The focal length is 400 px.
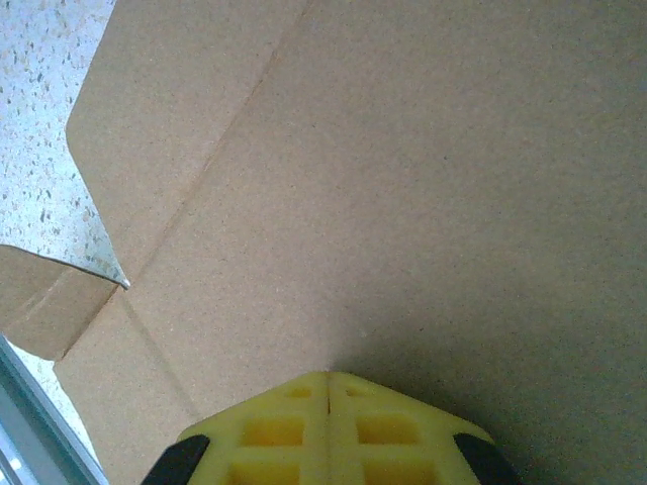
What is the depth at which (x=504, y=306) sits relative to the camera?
0.255 feet

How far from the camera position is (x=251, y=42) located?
0.102 m

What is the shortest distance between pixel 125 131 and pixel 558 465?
146mm

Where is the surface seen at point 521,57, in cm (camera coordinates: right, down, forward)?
(3.6, -3.5, 7.2)

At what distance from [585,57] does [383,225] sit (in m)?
0.047

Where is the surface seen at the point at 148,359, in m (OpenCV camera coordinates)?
(-0.058, 0.037, 0.128)

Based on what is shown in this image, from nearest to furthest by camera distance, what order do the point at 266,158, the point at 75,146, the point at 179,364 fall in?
the point at 266,158 < the point at 179,364 < the point at 75,146

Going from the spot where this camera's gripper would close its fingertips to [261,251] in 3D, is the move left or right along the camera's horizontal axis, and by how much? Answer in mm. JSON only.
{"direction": "left", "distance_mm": 18}

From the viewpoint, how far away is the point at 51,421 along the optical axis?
169mm

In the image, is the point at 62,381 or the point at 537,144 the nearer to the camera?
the point at 537,144

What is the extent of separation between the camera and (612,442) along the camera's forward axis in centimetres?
7.0

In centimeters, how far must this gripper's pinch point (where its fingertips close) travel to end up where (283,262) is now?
3.4

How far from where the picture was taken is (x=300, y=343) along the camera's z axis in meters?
0.100

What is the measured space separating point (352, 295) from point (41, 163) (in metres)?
0.143

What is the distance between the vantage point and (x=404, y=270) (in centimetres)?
8.7

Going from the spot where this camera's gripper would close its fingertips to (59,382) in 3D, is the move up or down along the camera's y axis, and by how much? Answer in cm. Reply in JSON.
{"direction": "down", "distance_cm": 2.1}

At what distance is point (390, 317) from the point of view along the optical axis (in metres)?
0.088

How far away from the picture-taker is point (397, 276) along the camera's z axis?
0.087 m

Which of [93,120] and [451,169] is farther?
[93,120]

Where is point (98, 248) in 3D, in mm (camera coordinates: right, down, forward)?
(-81, 1, 141)

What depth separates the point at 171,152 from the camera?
117 millimetres

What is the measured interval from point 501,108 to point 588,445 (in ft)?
0.211

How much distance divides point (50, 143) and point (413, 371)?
15.8cm

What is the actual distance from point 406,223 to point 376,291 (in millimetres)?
17

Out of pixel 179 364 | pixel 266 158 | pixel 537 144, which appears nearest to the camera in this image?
pixel 537 144

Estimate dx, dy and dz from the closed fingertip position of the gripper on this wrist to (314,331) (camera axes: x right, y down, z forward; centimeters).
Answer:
(-0.4, -1.4, 0.5)

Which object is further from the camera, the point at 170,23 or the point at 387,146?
the point at 170,23
